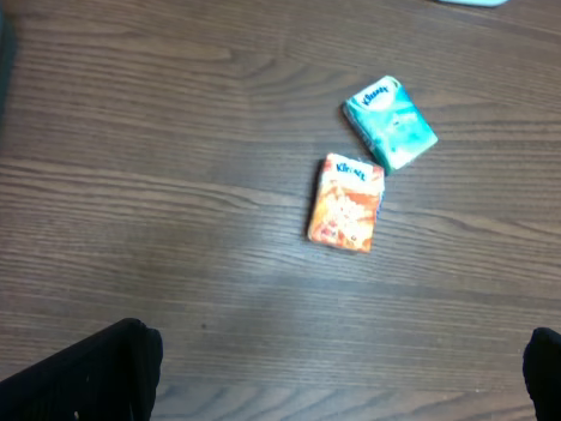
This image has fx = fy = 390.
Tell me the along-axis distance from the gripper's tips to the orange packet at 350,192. 220 mm more.
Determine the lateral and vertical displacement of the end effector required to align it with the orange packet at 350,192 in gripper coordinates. Move the gripper 9 mm to the right and 58 mm down.
